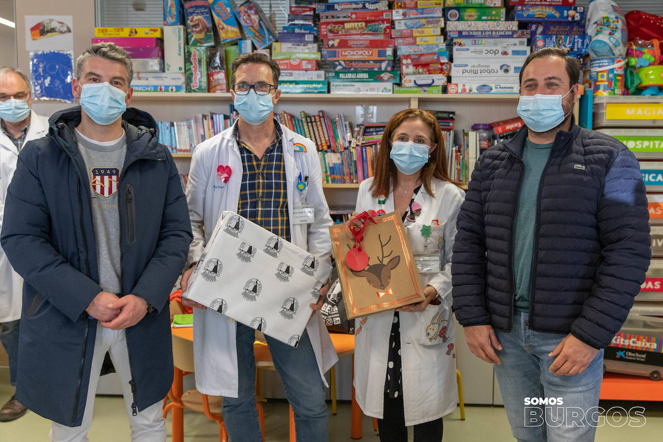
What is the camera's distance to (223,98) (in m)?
3.59

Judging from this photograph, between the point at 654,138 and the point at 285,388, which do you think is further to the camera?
the point at 654,138

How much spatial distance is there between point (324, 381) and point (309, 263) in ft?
1.73

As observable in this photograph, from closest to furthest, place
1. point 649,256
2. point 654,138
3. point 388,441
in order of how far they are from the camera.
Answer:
point 649,256, point 388,441, point 654,138

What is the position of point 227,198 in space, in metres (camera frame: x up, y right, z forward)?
(0.09, -0.43, 2.11)

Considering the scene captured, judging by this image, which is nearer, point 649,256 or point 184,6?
point 649,256

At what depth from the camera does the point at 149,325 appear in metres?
1.82

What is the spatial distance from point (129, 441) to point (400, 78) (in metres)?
2.82

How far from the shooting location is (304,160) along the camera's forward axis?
222cm

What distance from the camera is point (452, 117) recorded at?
3545 millimetres

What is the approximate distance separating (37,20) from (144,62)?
2.91 feet

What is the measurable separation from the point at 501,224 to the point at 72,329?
1.47m

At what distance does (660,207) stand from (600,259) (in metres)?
1.97

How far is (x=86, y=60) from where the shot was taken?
1.83 metres

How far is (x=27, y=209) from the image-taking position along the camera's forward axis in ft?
5.50

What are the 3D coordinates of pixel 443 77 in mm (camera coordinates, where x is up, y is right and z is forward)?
(974, 761, 3459)

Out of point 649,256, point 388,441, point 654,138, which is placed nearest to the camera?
point 649,256

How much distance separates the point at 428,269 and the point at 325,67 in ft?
6.95

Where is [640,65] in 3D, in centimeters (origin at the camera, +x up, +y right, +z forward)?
(101, 201, 331)

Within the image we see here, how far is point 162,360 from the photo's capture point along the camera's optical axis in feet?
6.11

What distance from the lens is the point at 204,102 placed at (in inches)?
148

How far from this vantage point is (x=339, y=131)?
11.6ft
